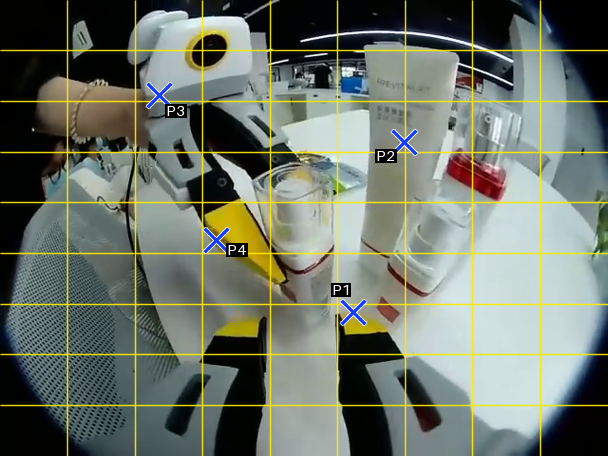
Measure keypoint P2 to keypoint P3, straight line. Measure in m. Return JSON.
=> {"value_m": 0.151}
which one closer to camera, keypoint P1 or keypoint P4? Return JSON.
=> {"value": "keypoint P4"}
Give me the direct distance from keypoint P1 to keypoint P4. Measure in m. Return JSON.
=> {"value_m": 0.125}
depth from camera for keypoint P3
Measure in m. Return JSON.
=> {"value_m": 0.077}
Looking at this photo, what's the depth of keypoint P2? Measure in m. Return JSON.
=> {"value_m": 0.102}
